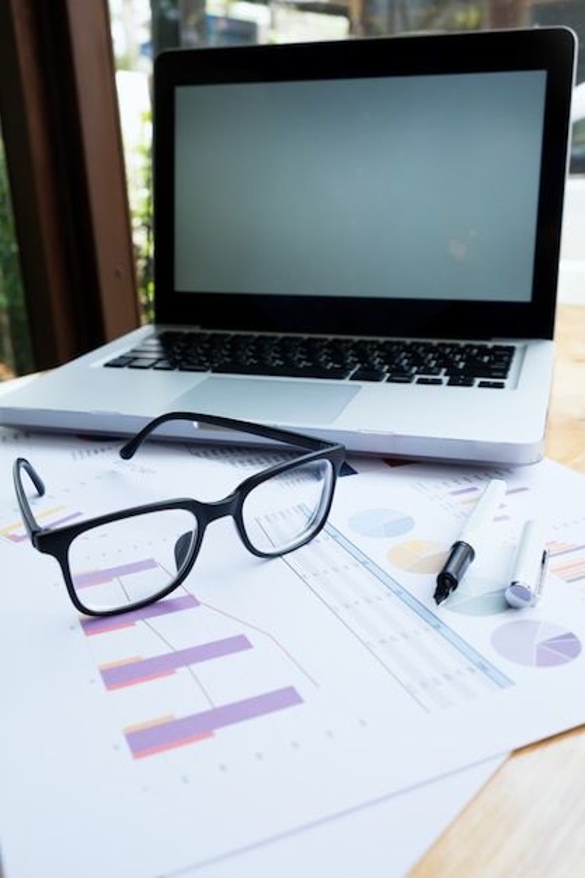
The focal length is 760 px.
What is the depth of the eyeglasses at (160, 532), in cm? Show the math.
Edge pixels: (33, 547), (345, 454)
Real size ≈ 18.6 cm
Size in the image = √((345 - 33)² + (547 - 454)²) = 326 px
Distance = focal length · real size / size in the image = 760 · 18.6 / 326 = 43.4 cm
